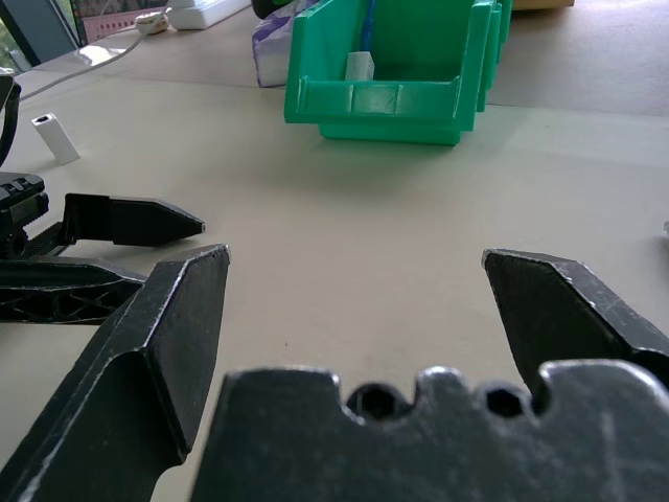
The point at (643, 286) is at a depth of seventeen centimetres.
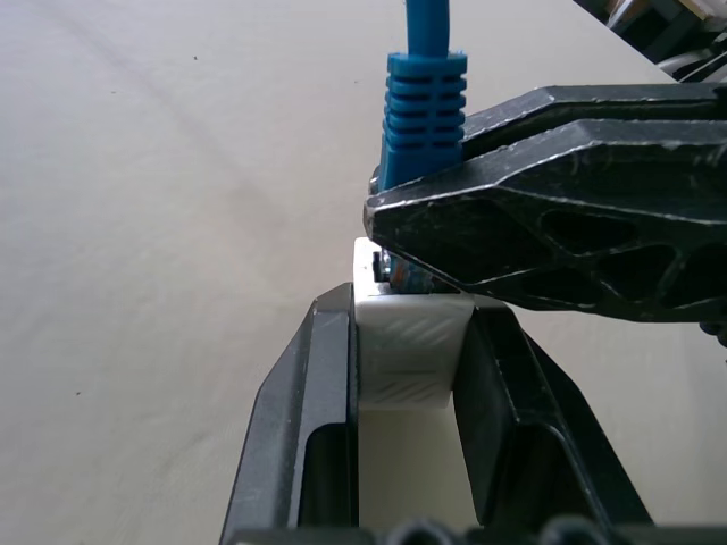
The point at (500, 388) is at a depth of six centimetres.
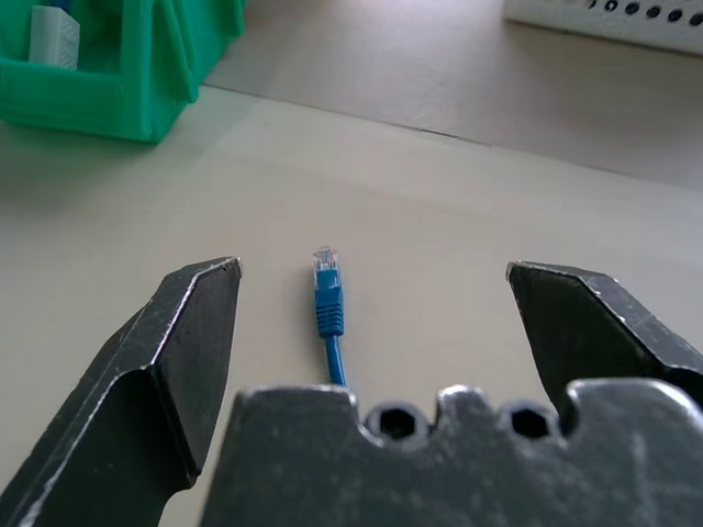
The point at (477, 171) is at a depth of twenty-four centimetres.
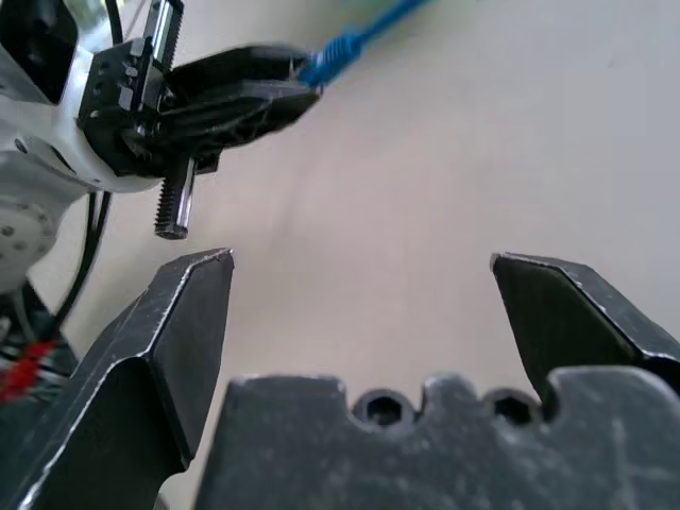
The point at (169, 90) is at a depth of seventeen centimetres.
